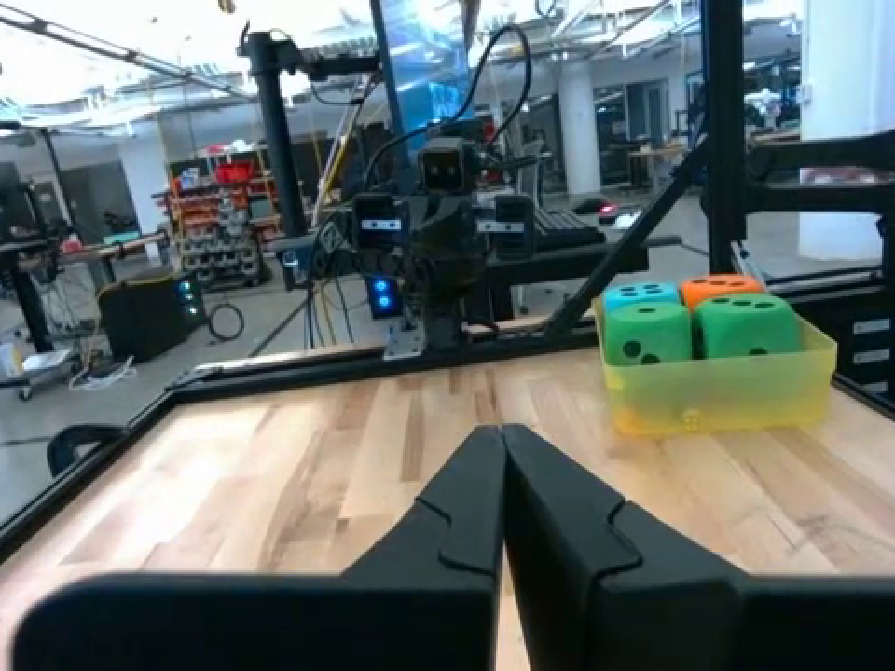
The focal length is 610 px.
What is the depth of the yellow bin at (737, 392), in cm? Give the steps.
Physical size ≈ 17.5 cm
Edges: (610, 398), (833, 367)
Apparent size = sqrt((833 - 610)^2 + (398 - 367)^2) = 225 px
Distance from the camera = focal length * physical size / apparent size = 610 * 17.5 / 225 = 47.4 cm
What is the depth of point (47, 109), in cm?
491.5
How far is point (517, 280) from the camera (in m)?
1.14
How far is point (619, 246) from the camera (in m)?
0.75
